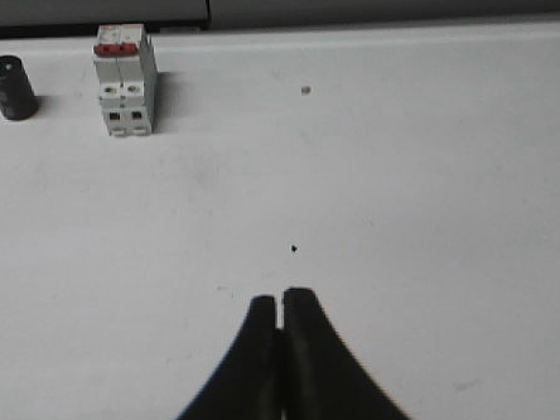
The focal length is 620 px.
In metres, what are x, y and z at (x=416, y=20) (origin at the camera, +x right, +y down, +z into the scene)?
(0.134, -0.185, 0.601)

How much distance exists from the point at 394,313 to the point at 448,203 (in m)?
0.104

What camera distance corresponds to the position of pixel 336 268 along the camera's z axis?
0.424 meters

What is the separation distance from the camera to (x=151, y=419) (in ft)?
1.187

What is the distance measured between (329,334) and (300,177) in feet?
1.250

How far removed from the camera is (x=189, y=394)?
0.371 meters

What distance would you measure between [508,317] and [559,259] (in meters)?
0.063

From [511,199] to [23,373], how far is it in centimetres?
35.0

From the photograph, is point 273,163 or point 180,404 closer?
point 180,404

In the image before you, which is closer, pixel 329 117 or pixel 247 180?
pixel 247 180

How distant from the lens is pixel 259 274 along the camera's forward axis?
42.2cm

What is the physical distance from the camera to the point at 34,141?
500 mm

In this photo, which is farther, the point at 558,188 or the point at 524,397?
the point at 558,188

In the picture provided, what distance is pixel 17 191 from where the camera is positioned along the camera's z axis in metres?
0.468

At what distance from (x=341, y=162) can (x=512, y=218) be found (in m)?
0.132

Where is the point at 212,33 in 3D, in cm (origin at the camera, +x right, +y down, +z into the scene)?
(-6.5, -17.0, 59.0)

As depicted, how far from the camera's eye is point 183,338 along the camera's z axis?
39.3 cm

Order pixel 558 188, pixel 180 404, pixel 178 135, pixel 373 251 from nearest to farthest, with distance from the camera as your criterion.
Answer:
pixel 180 404 < pixel 373 251 < pixel 558 188 < pixel 178 135

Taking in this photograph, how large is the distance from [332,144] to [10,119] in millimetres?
267

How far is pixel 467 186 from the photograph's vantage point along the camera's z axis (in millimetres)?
470

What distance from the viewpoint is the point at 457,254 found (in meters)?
0.432

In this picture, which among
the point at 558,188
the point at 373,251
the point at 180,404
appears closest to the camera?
the point at 180,404

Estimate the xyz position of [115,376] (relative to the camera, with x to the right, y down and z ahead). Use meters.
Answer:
(-0.098, 0.099, 0.378)
